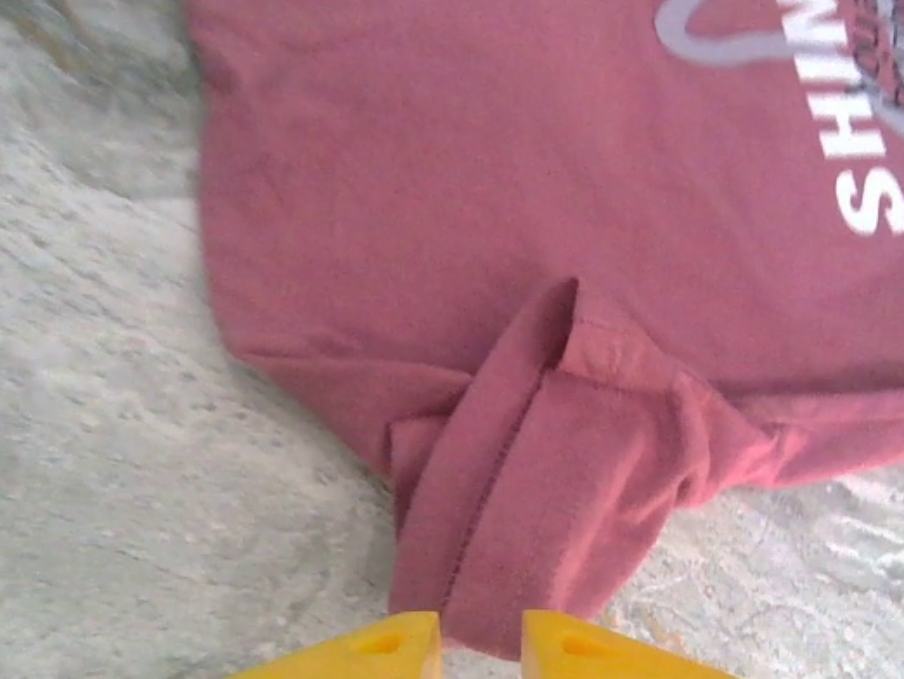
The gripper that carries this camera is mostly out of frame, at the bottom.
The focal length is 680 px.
I need to move sideways to line up with the maroon cloth t-shirt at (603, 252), and the move is 0.04 meters right.
Only counting the approach direction, the maroon cloth t-shirt is forward of the fingertip plane by 0.16 meters.
In my own camera frame, to point at the maroon cloth t-shirt I have to go up.
